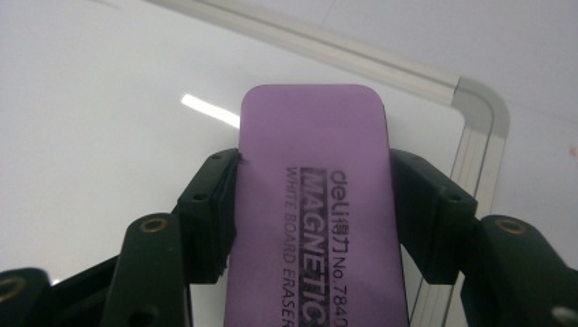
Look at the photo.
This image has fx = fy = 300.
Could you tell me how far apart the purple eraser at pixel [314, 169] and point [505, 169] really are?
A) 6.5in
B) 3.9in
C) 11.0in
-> B
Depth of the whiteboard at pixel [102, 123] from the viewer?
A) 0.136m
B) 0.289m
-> A
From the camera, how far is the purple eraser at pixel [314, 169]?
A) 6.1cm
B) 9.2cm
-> B
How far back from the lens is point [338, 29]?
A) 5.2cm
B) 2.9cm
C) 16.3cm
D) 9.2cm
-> C
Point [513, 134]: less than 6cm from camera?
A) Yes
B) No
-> B
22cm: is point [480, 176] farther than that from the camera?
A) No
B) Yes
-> A
